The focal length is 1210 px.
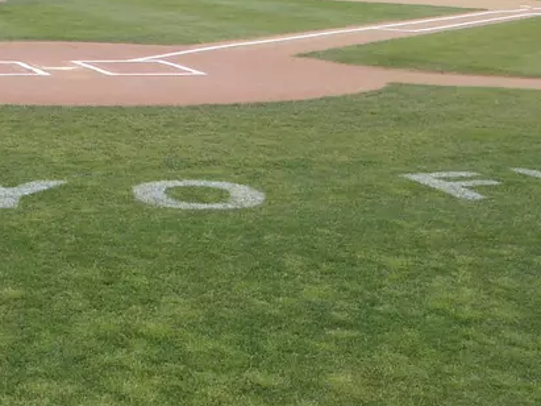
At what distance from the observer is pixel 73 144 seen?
40.8 feet

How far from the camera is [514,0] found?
42.9 metres

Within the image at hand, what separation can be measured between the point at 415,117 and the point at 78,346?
9.15 metres

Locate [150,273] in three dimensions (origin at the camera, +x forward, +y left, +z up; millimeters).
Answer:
(8064, 801, -471)

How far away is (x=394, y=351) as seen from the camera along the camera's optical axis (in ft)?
23.0

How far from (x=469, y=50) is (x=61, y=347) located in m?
19.2

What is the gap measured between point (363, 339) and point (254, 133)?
22.2 ft

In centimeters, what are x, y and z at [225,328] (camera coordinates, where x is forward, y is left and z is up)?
(719, 27, -75)

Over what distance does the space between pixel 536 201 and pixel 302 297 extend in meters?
3.64

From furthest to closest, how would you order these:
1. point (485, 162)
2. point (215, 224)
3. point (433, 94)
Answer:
1. point (433, 94)
2. point (485, 162)
3. point (215, 224)

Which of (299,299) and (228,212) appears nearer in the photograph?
(299,299)

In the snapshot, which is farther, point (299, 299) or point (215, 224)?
point (215, 224)

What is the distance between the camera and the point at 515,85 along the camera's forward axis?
64.3ft

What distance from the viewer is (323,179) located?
1123 centimetres

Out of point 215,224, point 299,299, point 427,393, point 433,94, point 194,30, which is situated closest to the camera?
point 427,393

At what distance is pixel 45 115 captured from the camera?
46.8 ft

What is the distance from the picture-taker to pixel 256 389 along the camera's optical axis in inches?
251

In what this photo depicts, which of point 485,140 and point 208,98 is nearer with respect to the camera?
point 485,140

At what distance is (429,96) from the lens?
17.4 metres

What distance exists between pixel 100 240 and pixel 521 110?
29.4 feet

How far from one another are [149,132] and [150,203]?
3564 millimetres

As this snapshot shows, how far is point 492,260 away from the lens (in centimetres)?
884

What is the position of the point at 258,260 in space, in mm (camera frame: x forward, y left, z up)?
(8531, 85, -402)
